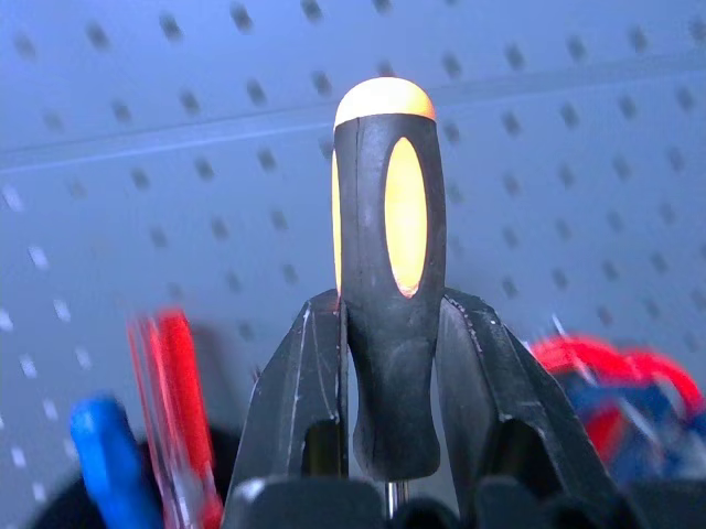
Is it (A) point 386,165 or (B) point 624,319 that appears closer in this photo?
(A) point 386,165

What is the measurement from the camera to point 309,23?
0.17 meters

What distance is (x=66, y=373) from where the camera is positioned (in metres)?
0.21

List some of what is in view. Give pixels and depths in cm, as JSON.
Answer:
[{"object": "orange-and-black screwdriver handle", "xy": [388, 254], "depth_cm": 9.0}]

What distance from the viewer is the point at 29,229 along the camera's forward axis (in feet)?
0.62

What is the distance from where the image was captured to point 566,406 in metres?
0.07

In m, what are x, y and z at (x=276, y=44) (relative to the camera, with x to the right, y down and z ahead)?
(-0.031, -0.089, 0.173)

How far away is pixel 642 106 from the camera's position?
0.18 meters

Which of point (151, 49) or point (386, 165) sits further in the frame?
point (151, 49)

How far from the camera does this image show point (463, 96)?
0.18m

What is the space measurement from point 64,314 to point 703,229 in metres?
0.30

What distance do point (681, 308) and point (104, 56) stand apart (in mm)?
285

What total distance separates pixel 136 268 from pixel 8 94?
0.280 feet

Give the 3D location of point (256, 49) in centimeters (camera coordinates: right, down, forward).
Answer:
(-3.9, -8.8, 17.3)

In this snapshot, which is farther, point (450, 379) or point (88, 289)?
point (88, 289)

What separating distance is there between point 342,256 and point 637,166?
0.531ft

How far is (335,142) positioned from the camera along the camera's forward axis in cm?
9.9

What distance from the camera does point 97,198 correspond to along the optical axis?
18.7cm
